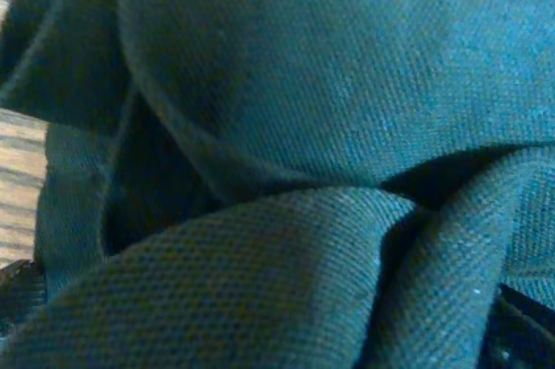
Aiming the tool tip at the dark fabric @ (357, 145) without moving forward requires 0.8 inches to the right and 1.5 inches up.
